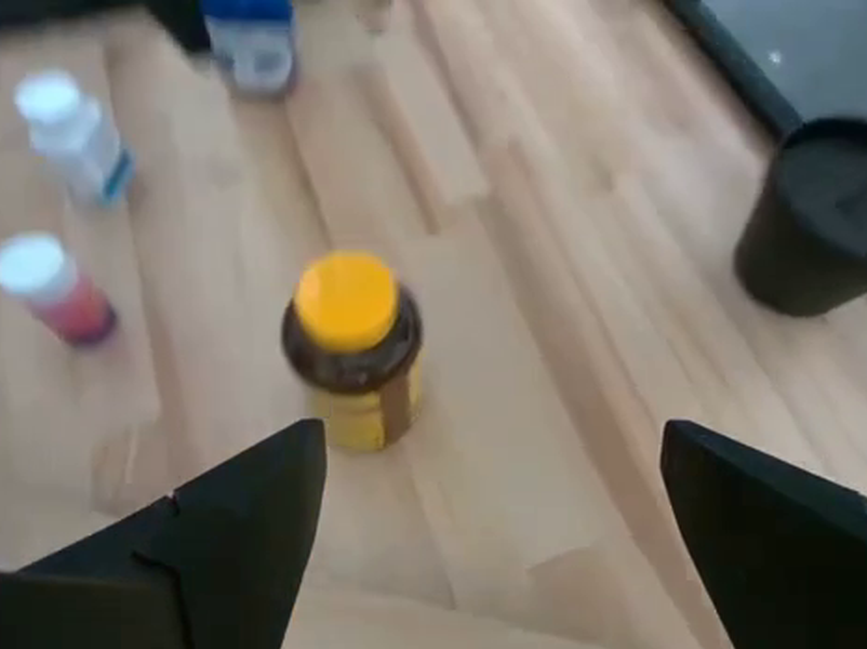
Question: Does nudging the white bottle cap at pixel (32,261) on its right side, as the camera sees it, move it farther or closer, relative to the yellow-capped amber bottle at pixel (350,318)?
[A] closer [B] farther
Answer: B

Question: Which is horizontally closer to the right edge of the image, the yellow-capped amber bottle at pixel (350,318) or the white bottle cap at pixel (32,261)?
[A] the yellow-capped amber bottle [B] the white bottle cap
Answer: A

